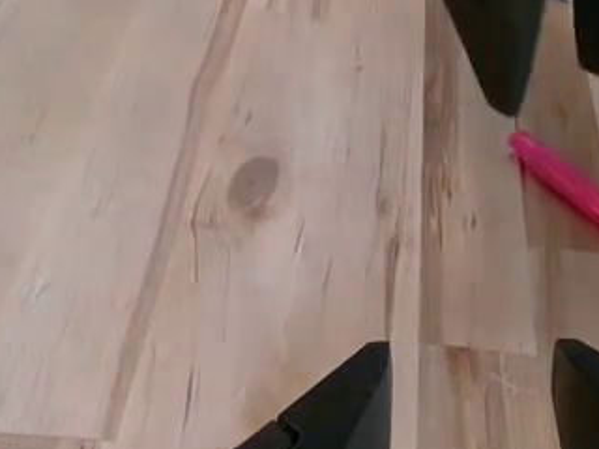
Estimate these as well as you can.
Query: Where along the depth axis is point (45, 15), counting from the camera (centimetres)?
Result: 29.0 centimetres or so.
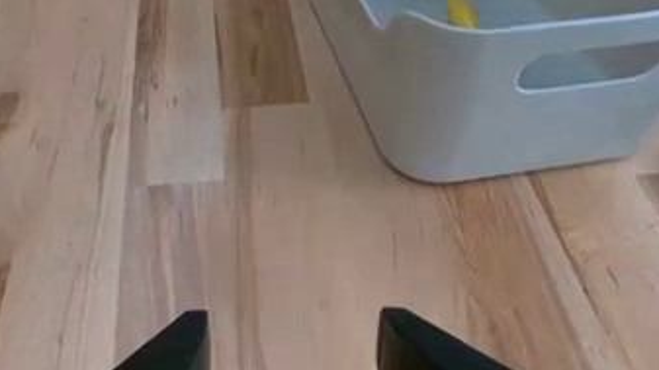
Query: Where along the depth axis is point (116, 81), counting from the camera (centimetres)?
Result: 31.8 centimetres or so.
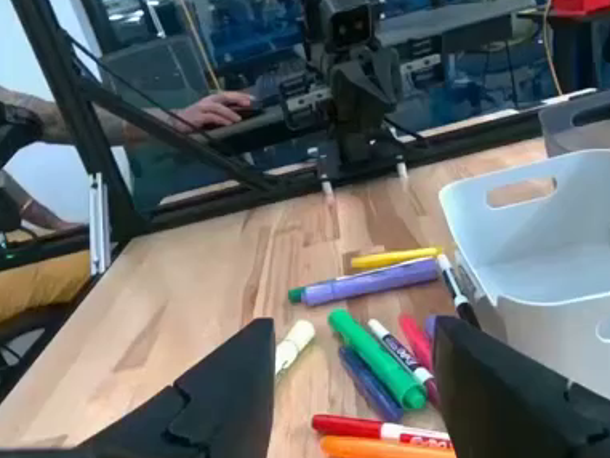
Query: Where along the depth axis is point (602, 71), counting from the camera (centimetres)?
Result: 324.3 centimetres or so.
